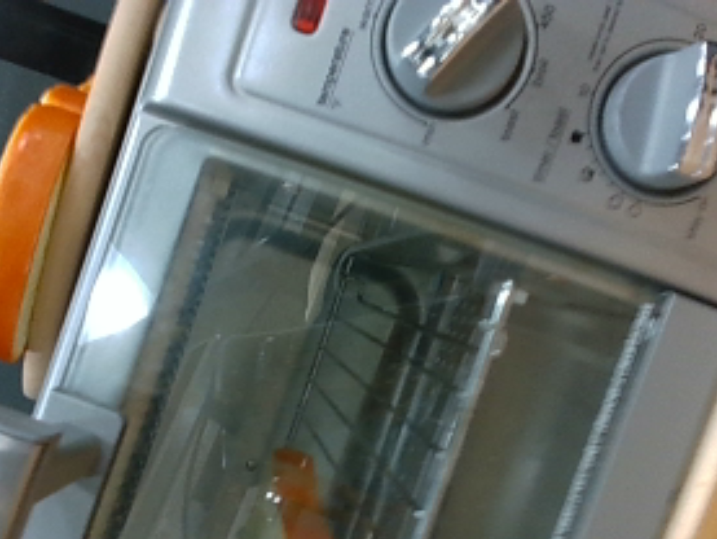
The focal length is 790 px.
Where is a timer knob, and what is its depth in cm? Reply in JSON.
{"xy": [663, 123], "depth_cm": 20.3}
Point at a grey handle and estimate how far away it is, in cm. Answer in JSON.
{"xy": [9, 459], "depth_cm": 17.6}
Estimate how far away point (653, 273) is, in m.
0.218
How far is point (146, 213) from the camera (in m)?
0.219
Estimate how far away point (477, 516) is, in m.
0.230
